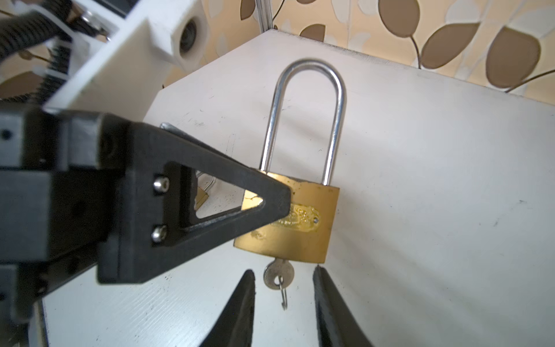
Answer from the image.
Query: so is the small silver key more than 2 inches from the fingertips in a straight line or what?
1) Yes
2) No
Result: 2
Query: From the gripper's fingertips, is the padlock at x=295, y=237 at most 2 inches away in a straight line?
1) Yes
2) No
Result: 1
